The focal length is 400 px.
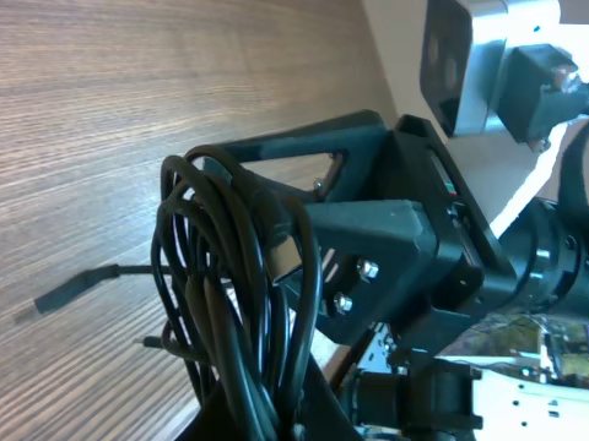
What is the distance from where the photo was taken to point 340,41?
0.711 metres

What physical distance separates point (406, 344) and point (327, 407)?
0.333 ft

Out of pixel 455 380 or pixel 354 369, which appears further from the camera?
pixel 354 369

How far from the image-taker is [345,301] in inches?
5.91

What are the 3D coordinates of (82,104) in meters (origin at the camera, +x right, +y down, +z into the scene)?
(-0.167, -0.092, 0.304)

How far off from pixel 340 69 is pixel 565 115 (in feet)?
2.049

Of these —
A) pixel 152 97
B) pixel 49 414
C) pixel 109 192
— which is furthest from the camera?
pixel 152 97

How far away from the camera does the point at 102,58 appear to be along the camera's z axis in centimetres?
32.5

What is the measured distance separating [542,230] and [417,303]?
6.6 cm

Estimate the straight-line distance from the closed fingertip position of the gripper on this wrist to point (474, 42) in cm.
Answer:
10.2

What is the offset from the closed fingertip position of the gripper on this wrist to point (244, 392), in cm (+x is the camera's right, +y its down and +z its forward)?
(-0.3, -0.4, -2.7)

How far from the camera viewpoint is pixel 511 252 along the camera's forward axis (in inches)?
6.36

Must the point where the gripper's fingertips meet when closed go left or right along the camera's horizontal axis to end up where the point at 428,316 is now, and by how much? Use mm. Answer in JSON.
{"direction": "right", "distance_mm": 53}

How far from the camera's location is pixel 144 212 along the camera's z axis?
0.333 m

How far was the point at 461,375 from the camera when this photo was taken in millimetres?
418

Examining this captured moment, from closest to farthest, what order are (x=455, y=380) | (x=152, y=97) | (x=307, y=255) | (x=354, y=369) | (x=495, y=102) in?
1. (x=307, y=255)
2. (x=495, y=102)
3. (x=152, y=97)
4. (x=455, y=380)
5. (x=354, y=369)

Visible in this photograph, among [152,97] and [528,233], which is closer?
[528,233]

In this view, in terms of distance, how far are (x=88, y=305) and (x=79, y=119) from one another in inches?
5.64

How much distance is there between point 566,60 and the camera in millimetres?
105

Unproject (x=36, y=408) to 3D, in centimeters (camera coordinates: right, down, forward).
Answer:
(-16.6, 12.1, 24.4)

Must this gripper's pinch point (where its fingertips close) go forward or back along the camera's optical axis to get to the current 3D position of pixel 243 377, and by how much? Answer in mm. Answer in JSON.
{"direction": "back", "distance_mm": 26}

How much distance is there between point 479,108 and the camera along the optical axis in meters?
0.125

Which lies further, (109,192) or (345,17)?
(345,17)

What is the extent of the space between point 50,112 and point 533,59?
0.302m

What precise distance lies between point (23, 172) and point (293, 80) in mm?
389

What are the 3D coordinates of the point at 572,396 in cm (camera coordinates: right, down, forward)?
(25.5, 16.2, 37.5)

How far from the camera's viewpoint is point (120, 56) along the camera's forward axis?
340 mm
